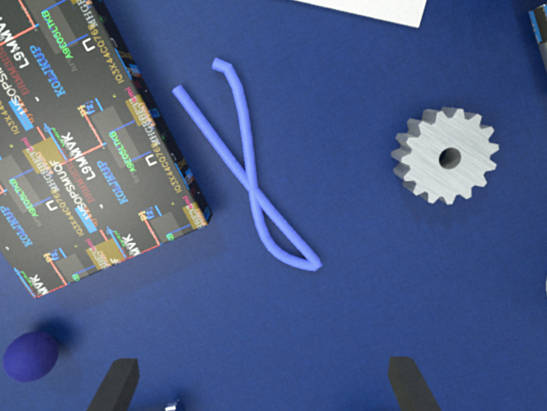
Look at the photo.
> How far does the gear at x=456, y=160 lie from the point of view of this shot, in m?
0.21 meters
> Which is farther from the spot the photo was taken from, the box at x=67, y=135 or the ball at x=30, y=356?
The ball
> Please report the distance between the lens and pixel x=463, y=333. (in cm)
26 centimeters
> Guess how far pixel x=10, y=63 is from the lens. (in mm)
187 millimeters
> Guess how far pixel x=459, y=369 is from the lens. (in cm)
27 centimeters
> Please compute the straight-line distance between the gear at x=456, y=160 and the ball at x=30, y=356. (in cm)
28 centimeters
